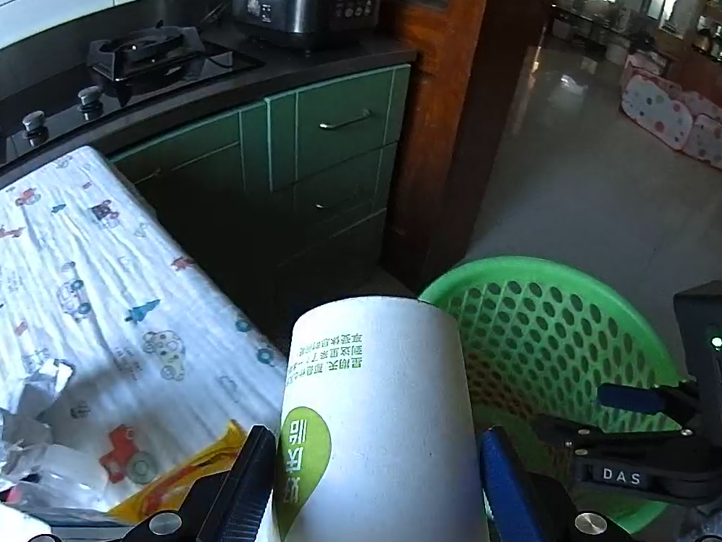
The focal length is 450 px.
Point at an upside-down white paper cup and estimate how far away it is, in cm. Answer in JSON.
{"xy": [376, 471], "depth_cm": 9.6}
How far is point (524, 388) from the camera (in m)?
0.53
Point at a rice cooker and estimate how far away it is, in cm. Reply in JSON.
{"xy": [303, 0], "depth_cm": 67.9}
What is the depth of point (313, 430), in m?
0.10
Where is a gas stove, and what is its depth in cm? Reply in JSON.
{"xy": [50, 116], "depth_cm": 56.5}
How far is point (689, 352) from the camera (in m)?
0.17
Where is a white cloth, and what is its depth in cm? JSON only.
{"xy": [50, 290], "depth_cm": 31.1}
